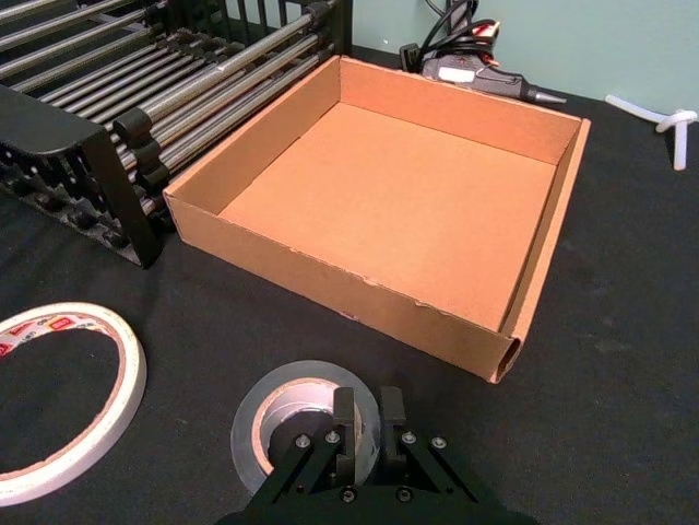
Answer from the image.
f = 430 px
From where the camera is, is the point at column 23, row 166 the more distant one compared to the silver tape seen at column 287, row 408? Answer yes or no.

yes

